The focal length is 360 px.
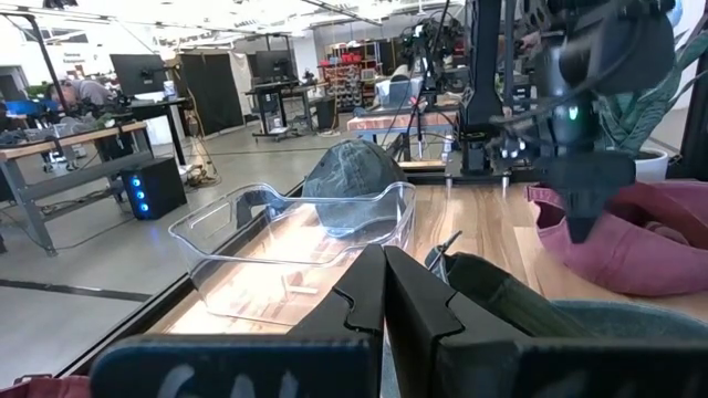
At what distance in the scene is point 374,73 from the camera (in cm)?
465.3

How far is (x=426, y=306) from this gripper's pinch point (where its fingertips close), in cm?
4.1

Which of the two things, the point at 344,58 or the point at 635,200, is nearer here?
the point at 635,200

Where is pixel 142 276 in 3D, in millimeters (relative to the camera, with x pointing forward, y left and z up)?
(2336, 1409, -490)

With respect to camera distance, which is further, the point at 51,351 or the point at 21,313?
the point at 21,313

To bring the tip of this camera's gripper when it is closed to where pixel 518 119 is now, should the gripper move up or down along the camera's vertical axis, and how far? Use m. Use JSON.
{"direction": "up", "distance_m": 0.104}

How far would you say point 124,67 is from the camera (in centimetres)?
311.6

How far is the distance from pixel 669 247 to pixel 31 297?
3.10 m

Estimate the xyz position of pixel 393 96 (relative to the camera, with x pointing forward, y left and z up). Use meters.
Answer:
(2.158, -0.221, 0.637)

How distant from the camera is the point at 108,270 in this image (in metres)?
2.48

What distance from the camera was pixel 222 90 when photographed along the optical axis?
15.749 feet

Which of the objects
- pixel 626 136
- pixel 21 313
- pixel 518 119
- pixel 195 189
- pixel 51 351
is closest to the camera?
pixel 518 119

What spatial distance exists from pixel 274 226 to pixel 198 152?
429.5 cm

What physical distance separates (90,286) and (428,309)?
2872mm

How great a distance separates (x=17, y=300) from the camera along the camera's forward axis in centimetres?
226.1

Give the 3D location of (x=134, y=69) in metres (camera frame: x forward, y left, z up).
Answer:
(3.212, 2.011, 1.208)

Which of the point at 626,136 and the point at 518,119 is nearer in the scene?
the point at 518,119

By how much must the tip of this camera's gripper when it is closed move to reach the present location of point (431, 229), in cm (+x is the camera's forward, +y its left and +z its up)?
(47.5, -11.3, -2.5)

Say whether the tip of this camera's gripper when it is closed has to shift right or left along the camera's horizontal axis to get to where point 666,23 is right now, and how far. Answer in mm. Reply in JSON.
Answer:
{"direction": "right", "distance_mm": 227}

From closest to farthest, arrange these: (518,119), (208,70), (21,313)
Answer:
(518,119), (21,313), (208,70)

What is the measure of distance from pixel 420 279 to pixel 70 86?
4001mm

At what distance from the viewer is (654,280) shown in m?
0.36

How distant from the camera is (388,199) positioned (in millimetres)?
554

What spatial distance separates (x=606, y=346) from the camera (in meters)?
0.04

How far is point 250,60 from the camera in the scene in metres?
4.72

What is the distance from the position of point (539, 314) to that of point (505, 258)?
0.23 meters

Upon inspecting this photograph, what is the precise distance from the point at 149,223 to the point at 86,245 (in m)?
0.49
